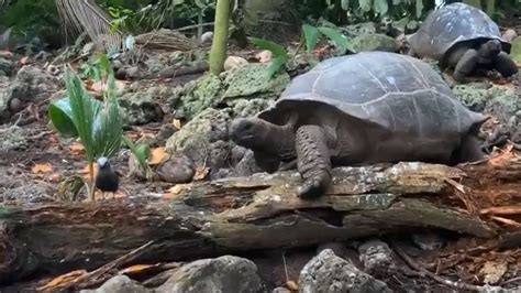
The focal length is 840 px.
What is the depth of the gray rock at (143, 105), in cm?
512.1
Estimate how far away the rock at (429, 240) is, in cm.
277.3
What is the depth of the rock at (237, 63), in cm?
556.2
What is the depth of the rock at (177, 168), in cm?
388.3
